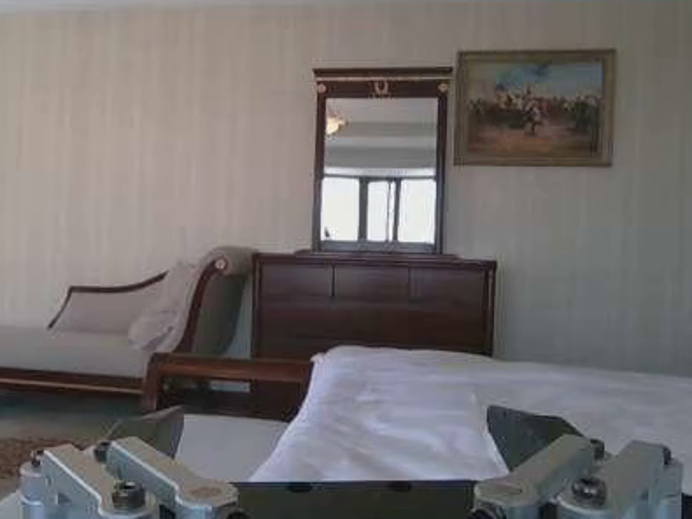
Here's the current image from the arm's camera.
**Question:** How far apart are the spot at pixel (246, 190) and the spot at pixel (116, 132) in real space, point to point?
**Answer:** 0.833 m

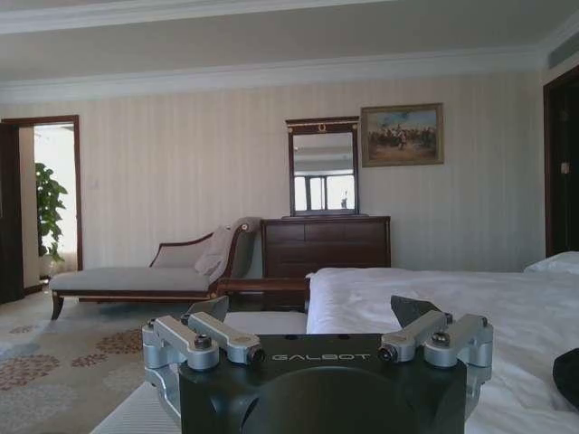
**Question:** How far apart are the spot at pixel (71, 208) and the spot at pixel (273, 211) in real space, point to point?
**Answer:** 2.646 m

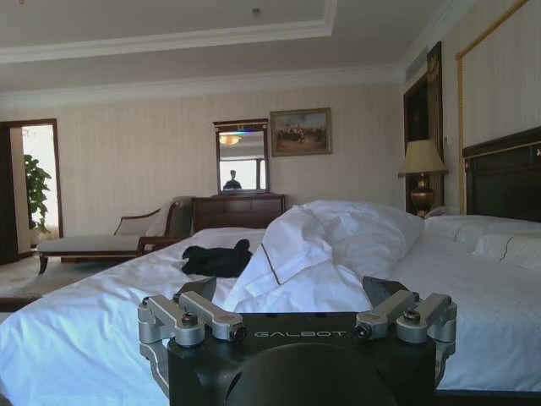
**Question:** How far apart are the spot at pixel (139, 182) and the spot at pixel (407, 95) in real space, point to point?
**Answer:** 3.673 m

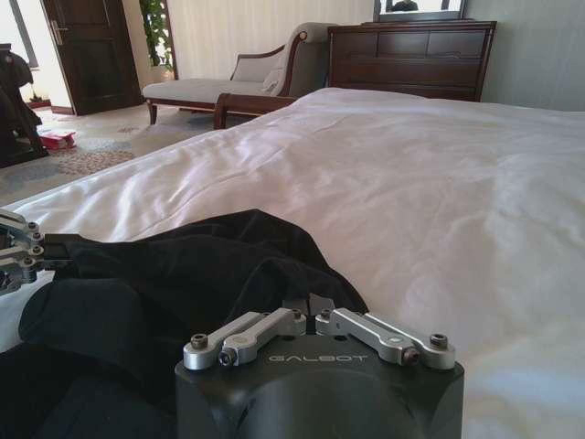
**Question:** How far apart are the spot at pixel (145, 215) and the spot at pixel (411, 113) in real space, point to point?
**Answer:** 0.783 m

